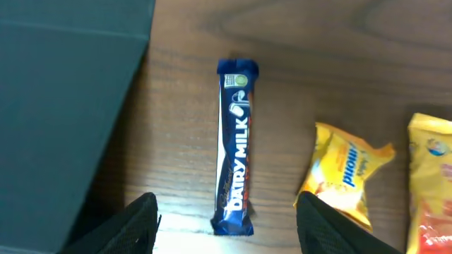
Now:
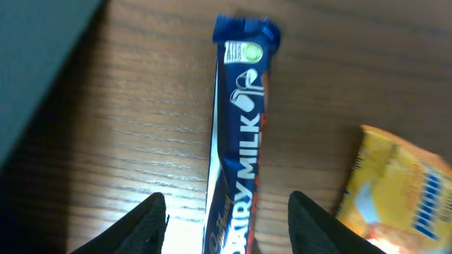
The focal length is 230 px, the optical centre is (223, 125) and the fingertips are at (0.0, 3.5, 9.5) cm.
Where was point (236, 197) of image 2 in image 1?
[235, 168]
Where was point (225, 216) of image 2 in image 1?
[229, 181]
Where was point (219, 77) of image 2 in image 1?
[221, 96]
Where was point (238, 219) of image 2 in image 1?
[237, 182]
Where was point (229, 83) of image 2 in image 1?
[227, 99]
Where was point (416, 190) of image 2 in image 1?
[344, 159]
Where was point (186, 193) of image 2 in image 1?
[202, 173]
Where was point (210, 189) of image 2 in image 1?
[218, 168]
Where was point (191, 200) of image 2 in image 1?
[206, 177]
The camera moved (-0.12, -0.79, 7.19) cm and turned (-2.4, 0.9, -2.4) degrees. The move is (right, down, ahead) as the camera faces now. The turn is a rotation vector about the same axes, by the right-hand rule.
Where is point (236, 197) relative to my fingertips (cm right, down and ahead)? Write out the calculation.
Same point in image 1: (235, 168)
Lens distortion: small
With the camera's turn undone = (235, 168) rotated by (2.4, -0.9, 2.4) degrees = (230, 158)
Shift in y = 158 - 197 = -39 px
Pixels from centre = 158 - 125 = 33 px
Depth = (focal length * move down - pixels from centre * move ahead) / shift = (230 * (-0.79) - 33 * 7.19) / (-39) = (-181.7 - 237.27) / (-39) = -418.97 / (-39) = 10.7 cm
Right of the camera = (x - centre x) * depth / focal length = (236 - 223) * 10.7 / 230 = 0.6 cm
Down from the camera = (y - centre y) * depth / focal length = (197 - 125) * 10.7 / 230 = 3.3 cm
From the fingertips = (right, down, depth) - fingertips = (0.6, 3.3, 10.7) - (0.0, 3.5, 9.5) = (0.6, -0.2, 1.2) cm
If I closed now, would that point be between the fingertips? maybe
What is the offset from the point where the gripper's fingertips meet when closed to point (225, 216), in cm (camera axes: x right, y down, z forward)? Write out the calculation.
Same point in image 1: (229, 181)
Lens distortion: small
With the camera's turn undone = (229, 181) rotated by (2.4, -0.9, 2.4) degrees = (223, 171)
Shift in y = 171 - 216 = -45 px
Pixels from centre = 171 - 125 = 46 px
Depth = (focal length * move down - pixels from centre * move ahead) / shift = (230 * (-0.79) - 46 * 7.19) / (-45) = (-181.7 - 330.74) / (-45) = -512.44 / (-45) = 11.4 cm
Right of the camera = (x - centre x) * depth / focal length = (225 - 223) * 11.4 / 230 = 0.1 cm
Down from the camera = (y - centre y) * depth / focal length = (216 - 125) * 11.4 / 230 = 4.5 cm
From the fingertips = (right, down, depth) - fingertips = (0.1, 4.5, 11.4) - (0.0, 3.5, 9.5) = (0.1, 1.0, 1.9) cm
If I closed now, would that point be between the fingertips? maybe
